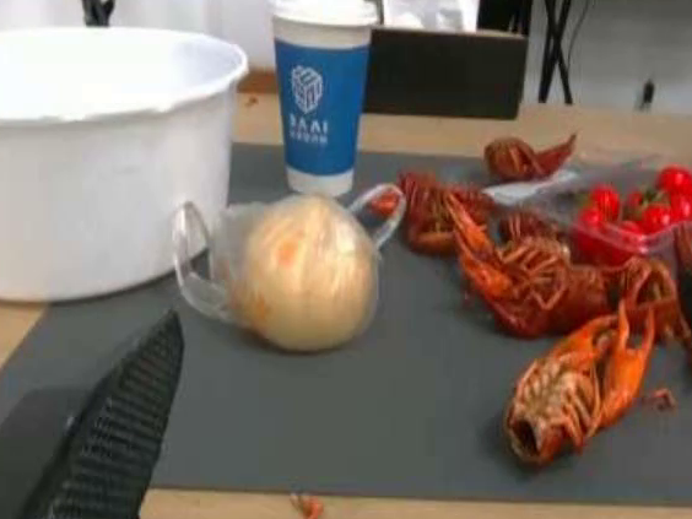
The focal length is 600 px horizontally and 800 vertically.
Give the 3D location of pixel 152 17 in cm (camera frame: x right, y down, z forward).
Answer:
(-25.1, -23.6, 80.2)

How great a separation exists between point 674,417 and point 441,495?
132 millimetres

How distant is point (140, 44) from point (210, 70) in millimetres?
74

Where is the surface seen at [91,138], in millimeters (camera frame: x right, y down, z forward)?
(-130, -46, 317)

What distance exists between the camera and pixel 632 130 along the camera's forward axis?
2.429 feet

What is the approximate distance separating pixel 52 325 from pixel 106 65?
0.707ft

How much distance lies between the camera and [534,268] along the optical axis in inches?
14.71

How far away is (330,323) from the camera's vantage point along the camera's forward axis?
1.053 feet

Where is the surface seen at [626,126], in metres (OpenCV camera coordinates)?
(0.355, -0.125, 0.750)

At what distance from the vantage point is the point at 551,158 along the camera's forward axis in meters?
0.55

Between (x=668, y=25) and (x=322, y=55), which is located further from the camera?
(x=668, y=25)

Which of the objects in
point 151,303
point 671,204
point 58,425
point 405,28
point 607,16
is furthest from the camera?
point 607,16

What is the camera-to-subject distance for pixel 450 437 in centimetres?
28.0

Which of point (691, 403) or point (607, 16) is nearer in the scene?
point (691, 403)

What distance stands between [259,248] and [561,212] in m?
0.24

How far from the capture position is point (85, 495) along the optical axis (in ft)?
0.28

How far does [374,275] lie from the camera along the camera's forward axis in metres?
0.34

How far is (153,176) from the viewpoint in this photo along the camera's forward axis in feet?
1.14

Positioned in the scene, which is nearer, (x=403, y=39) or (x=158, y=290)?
(x=158, y=290)

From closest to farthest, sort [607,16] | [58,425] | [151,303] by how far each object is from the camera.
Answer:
1. [58,425]
2. [151,303]
3. [607,16]

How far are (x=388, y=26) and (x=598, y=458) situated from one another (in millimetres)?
509

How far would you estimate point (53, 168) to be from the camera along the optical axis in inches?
12.48

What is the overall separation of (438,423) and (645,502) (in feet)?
0.30
